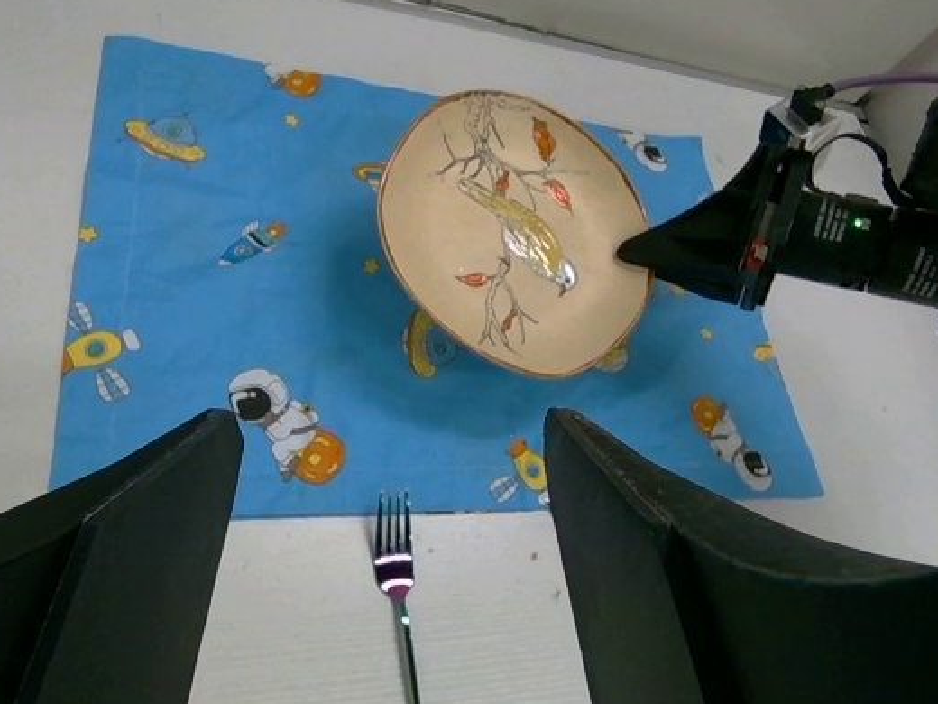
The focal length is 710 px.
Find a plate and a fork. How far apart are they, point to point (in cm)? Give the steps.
Plate: pixel (507, 212), depth: about 47.4 cm
Fork: pixel (392, 540), depth: about 41.6 cm
Gap in the image plane: about 21.8 cm
Depth gap = 47.4 - 41.6 = 5.8 cm
Total distance = sqrt(gap in the image plane^2 + depth gap^2) = sqrt(21.8^2 + 5.8^2) = 22.6 cm
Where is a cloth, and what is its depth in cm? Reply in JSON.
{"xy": [235, 284], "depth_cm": 46.0}
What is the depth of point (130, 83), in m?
0.50
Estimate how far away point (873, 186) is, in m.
0.80
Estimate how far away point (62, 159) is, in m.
0.46
